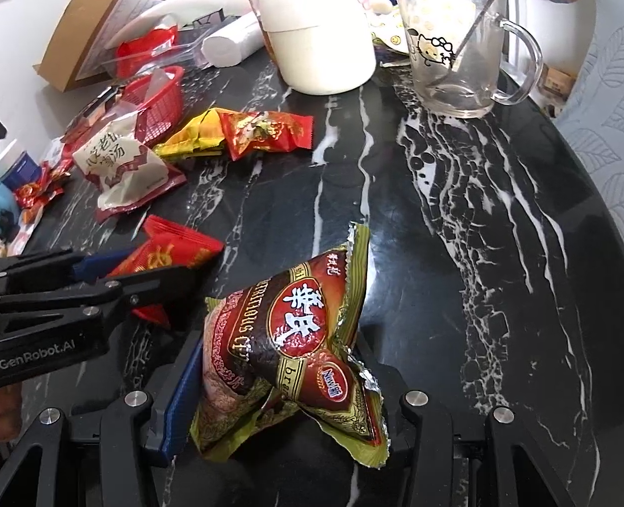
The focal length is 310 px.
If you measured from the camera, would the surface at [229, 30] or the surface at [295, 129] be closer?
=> surface at [295, 129]
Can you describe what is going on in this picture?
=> Black robotic grippers reach in from the left and bottom of the view, with a shiny snack packet between the jaws of the nearer one. Other colourful packets lie around it, and a clear glass mug, a white container and a red basket are further back.
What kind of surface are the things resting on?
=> They are on a glossy black tabletop with white marble-like veins.
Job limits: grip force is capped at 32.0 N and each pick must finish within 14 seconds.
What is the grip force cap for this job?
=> The grip force is capped at 32.0 N.
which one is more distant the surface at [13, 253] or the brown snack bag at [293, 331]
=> surface at [13, 253]
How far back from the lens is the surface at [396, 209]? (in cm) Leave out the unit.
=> 17.6
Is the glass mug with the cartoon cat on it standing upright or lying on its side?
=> The glass mug is standing upright.
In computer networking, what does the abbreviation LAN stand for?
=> Local area network
